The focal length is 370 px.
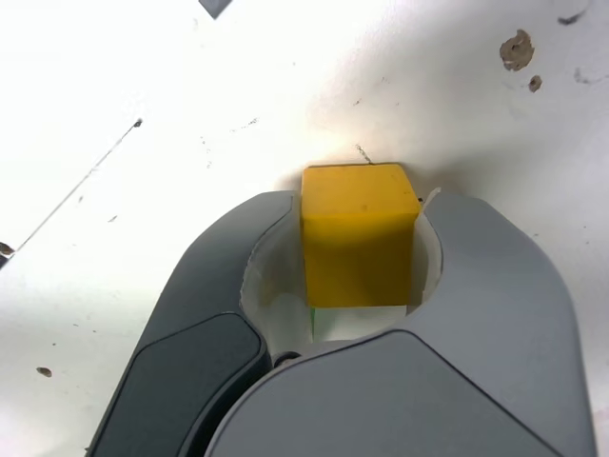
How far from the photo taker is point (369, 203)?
0.384 feet

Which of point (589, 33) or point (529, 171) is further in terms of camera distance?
point (529, 171)

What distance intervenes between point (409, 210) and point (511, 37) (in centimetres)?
7.6

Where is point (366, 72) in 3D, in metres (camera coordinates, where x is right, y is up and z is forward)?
(0.024, 0.058, 0.137)

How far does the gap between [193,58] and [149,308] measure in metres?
0.14

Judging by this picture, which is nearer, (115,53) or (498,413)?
(498,413)

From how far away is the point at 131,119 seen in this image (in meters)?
0.15

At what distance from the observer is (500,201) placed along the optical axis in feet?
0.53

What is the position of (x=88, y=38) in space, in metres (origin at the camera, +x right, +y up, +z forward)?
(-0.079, 0.071, 0.136)

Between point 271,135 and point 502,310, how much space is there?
112 millimetres

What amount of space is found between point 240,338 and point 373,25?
11.5cm

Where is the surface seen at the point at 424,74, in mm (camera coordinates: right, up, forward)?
(45, 57, 136)

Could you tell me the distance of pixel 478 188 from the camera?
0.521ft

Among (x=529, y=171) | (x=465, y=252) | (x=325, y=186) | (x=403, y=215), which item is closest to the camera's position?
(x=465, y=252)

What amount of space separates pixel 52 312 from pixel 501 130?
0.829 ft

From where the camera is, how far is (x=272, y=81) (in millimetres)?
141

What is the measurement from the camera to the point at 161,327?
0.07m

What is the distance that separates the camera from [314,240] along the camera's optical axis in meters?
0.12

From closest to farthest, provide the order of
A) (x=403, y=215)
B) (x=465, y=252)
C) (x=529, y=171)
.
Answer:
(x=465, y=252)
(x=403, y=215)
(x=529, y=171)

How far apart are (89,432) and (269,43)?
31.5 cm

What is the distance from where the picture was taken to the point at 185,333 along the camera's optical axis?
0.239ft

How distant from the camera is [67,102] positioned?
0.15 m

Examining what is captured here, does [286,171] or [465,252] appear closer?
[465,252]
